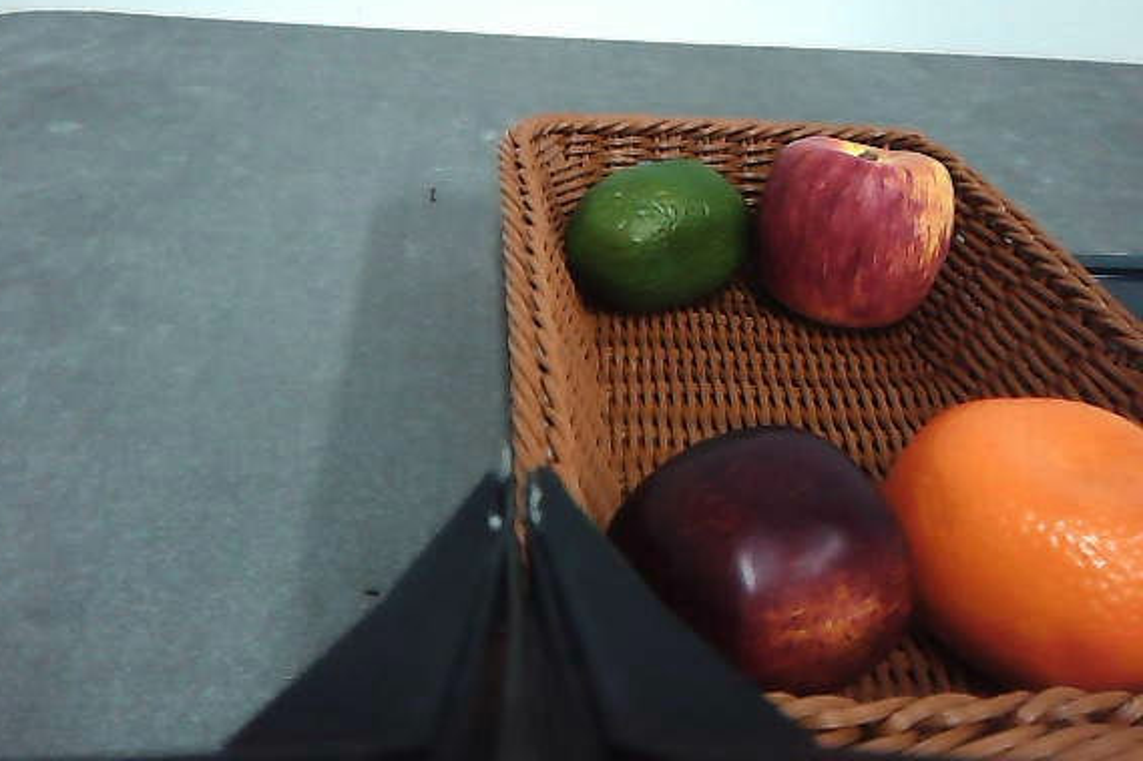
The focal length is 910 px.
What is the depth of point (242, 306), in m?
0.376
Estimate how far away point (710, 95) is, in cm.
62.8
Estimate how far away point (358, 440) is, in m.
0.311
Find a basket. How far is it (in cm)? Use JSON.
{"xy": [613, 394], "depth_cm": 32.2}
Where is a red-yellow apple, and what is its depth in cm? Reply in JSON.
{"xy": [854, 217], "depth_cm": 32.8}
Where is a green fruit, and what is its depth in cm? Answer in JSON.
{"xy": [657, 229], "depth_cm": 33.6}
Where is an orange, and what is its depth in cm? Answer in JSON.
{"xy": [1015, 494], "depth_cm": 21.2}
